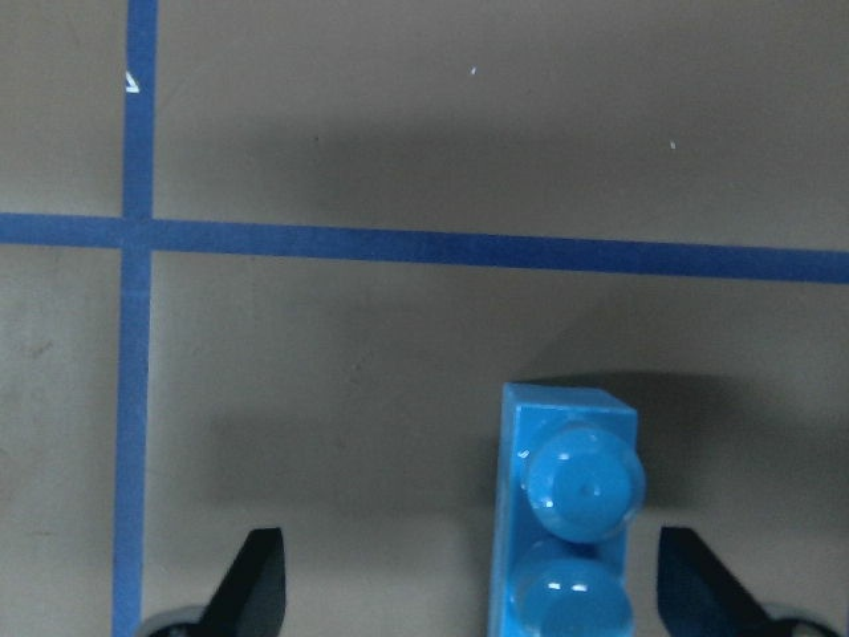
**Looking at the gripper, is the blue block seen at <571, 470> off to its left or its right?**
Hmm, right.

